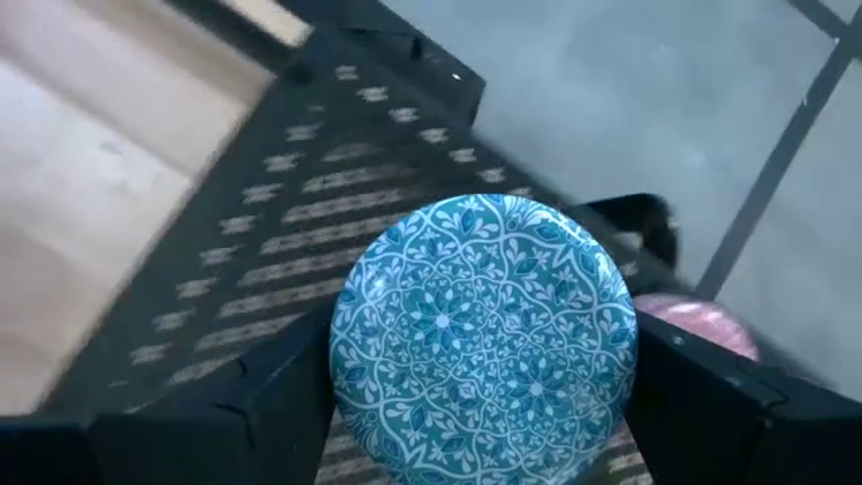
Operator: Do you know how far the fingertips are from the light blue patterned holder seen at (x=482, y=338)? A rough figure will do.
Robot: About 1 in.
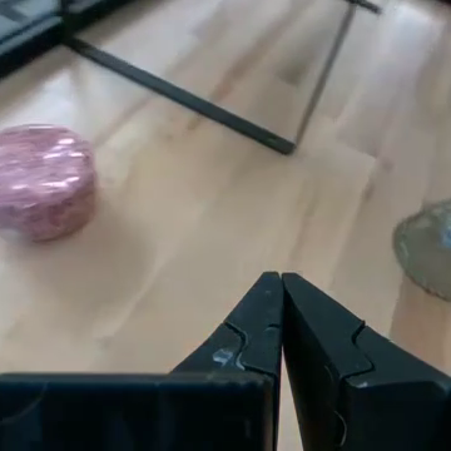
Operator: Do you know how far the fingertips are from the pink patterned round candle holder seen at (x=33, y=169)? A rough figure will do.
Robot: About 7 in.
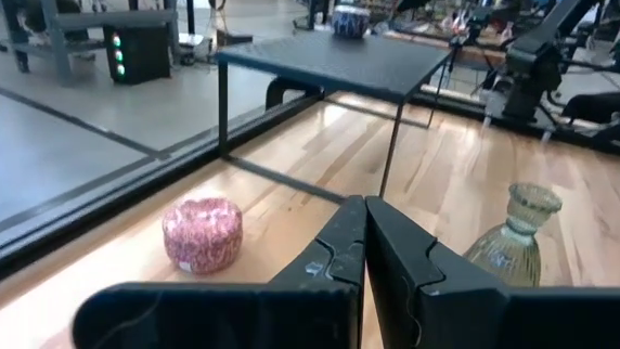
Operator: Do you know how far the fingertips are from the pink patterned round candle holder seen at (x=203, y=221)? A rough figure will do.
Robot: About 8 in.
